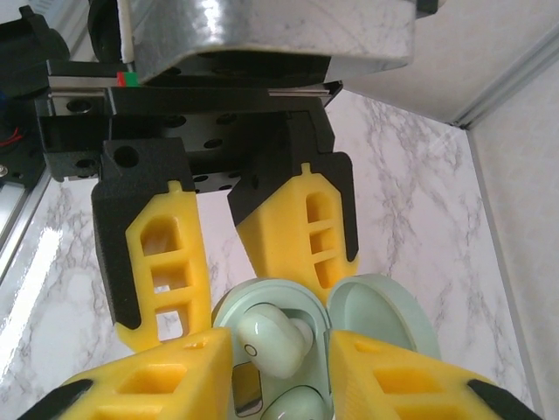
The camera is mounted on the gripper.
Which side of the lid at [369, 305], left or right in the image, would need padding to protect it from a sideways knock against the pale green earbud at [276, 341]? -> left
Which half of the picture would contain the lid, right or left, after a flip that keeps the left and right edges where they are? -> right
